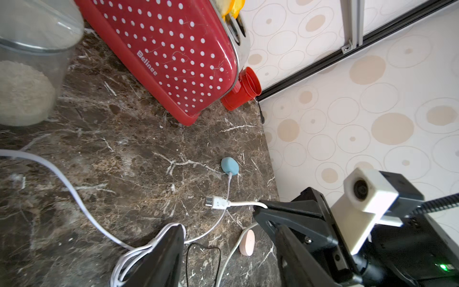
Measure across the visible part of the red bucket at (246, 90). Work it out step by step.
Physical span: about 15.0 cm
Opposite edges: (221, 101), (257, 78)
Span in pixels = sqrt((257 - 221)^2 + (101 - 78)^2) = 43 px
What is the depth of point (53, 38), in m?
0.114
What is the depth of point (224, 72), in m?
0.274
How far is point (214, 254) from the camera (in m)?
0.360
